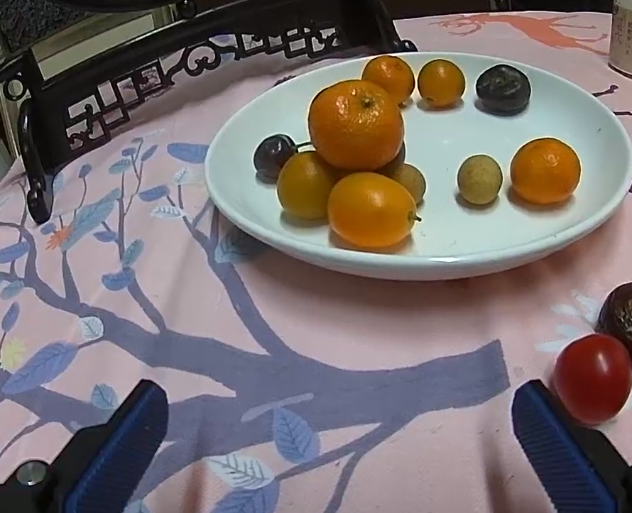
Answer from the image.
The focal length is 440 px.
Of the point at column 393, row 196 and the point at column 625, row 94, which one is farther from the camera? the point at column 625, row 94
Compute the depth of the point at column 601, row 137 in camera coordinates. No need to be exact. around 219 mm
How far is the point at column 328, row 131 from where the picture was taken? No need to be exact. around 190 mm
Let me know the depth of the point at column 451, row 1. No need to be exact. around 956 mm
How far does the point at column 625, row 94 sit from the point at column 393, row 196? No need to be exact. around 292 mm
